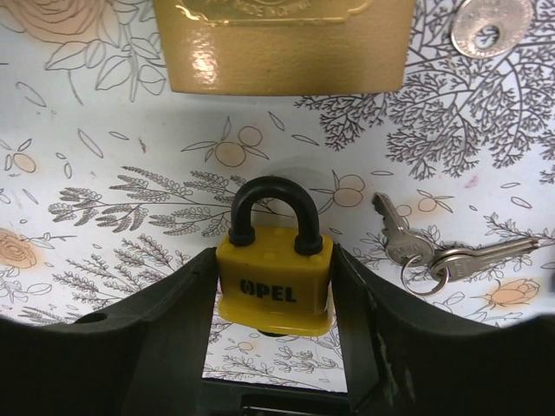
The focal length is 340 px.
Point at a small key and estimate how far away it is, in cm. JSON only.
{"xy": [463, 262], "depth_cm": 13.8}
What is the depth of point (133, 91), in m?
0.12
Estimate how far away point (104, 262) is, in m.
0.17
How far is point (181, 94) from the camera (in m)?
0.12
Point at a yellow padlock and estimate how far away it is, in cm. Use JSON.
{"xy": [274, 269], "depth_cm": 12.6}
